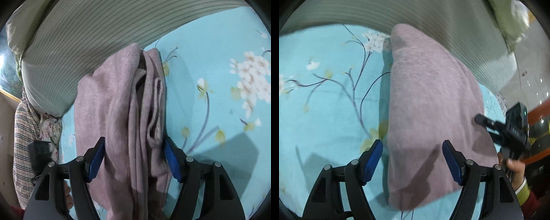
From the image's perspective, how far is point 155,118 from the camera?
0.348 ft

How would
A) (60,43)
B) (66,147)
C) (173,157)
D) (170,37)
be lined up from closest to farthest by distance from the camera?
(173,157) → (170,37) → (60,43) → (66,147)

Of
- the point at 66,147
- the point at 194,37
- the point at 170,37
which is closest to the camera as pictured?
the point at 194,37

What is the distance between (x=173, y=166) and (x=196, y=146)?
0.031 meters

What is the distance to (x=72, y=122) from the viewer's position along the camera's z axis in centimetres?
39.4

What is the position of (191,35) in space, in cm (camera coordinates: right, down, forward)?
(8.6, -11.7, 11.0)

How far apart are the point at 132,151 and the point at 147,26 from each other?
224mm

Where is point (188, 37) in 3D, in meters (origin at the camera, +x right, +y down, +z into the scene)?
(0.081, -0.114, 0.114)

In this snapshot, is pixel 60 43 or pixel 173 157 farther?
pixel 60 43

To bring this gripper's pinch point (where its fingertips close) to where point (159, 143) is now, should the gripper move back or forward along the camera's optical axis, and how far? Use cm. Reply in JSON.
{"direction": "back", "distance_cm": 2.8}

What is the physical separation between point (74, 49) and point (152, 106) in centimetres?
25.8

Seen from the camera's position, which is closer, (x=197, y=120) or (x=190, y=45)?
(x=197, y=120)

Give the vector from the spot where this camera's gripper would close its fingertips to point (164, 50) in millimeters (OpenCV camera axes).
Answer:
(47, -138, 15)

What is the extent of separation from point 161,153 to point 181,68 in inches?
4.16

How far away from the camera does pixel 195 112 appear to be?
0.093 meters

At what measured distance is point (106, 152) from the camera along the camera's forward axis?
0.097 meters

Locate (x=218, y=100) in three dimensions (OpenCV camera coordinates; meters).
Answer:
(0.081, -0.011, 0.078)

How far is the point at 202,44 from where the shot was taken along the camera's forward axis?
0.316 feet

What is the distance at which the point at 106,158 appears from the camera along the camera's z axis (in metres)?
0.097

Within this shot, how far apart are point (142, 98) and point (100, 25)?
0.198 m

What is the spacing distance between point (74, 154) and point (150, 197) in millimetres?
339

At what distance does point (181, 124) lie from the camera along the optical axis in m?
0.101

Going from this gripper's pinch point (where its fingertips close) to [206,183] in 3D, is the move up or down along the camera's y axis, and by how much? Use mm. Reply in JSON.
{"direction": "down", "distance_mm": 19}

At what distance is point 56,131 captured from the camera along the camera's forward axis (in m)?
0.579

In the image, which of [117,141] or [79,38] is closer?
[117,141]

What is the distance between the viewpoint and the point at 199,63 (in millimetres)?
99

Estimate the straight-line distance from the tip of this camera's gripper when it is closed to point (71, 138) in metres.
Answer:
0.378
